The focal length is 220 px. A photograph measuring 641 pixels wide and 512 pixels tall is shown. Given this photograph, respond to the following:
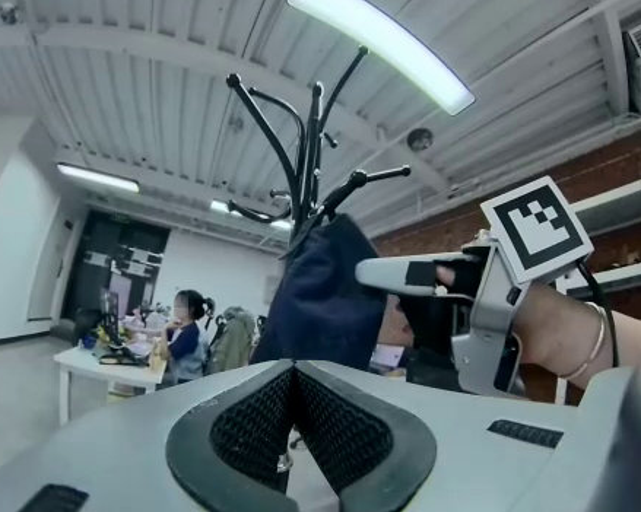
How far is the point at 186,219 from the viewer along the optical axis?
3.672 metres

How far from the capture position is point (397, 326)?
8.781 feet

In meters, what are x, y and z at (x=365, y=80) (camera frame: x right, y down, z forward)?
(0.388, -1.347, 1.449)

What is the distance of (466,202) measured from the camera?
2272mm

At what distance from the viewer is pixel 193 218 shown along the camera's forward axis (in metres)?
3.709

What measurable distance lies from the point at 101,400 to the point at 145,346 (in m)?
0.919

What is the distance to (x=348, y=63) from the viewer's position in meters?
1.321

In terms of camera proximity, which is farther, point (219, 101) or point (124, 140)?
point (124, 140)

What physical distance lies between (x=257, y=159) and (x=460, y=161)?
7.578ft

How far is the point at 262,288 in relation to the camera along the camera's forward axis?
14.775 ft

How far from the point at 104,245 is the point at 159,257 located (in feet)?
3.900

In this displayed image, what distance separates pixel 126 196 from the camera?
9.065 ft

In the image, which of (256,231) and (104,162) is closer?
(104,162)

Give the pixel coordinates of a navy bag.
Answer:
[323, 298]

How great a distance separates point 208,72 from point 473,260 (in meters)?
1.872

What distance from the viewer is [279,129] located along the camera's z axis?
77.62 inches

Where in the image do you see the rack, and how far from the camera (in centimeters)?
[313,161], 38.9 centimeters

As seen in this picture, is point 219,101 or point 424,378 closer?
point 424,378

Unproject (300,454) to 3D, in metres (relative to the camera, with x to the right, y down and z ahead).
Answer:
(-0.124, 1.781, 1.584)
